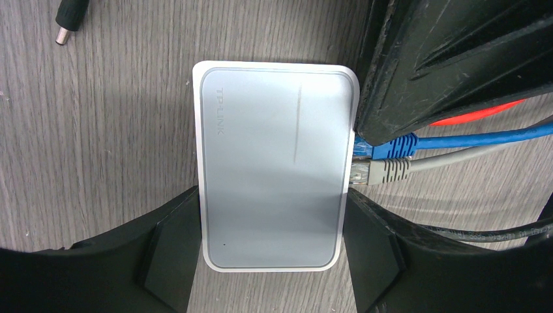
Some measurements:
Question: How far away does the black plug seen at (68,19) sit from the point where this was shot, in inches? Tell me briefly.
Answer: Depth: 4.5 inches.

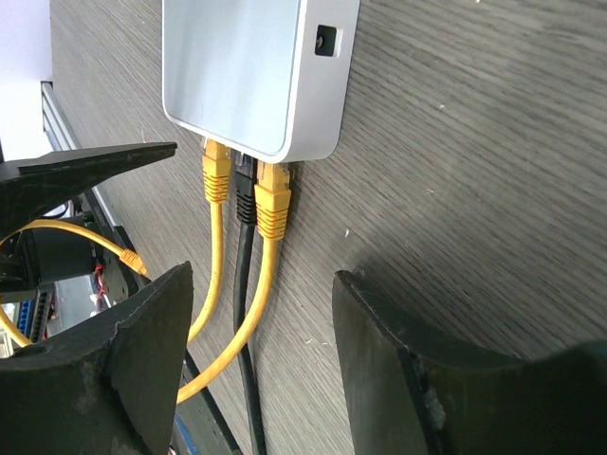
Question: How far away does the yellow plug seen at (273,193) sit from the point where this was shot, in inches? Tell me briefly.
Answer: Depth: 6.3 inches.

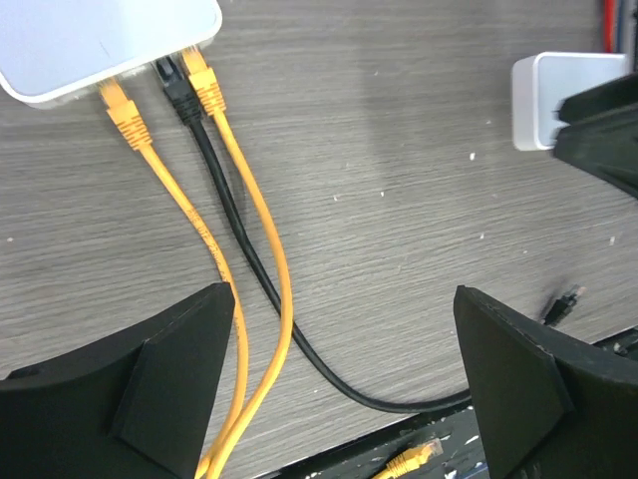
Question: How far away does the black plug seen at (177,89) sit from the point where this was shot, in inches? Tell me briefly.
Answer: Depth: 8.6 inches.

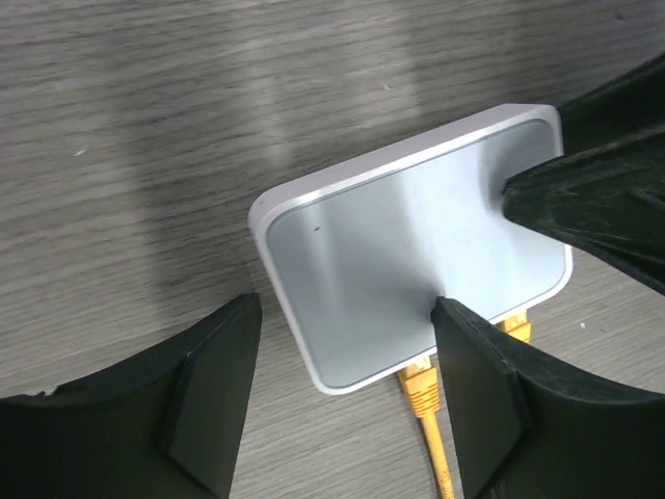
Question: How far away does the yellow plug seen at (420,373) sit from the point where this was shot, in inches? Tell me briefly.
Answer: Depth: 6.6 inches.

